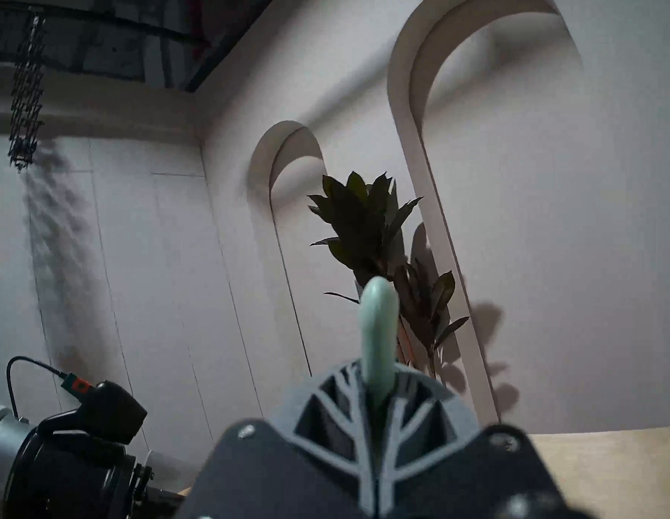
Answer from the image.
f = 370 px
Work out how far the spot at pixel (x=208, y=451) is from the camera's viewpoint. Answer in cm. 223.6 cm, roughly.
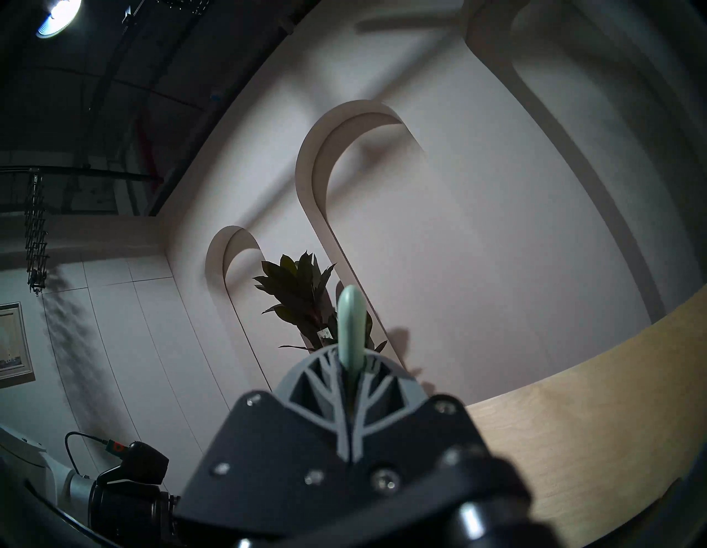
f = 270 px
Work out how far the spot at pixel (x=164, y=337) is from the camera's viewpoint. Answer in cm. 219.2 cm, roughly.
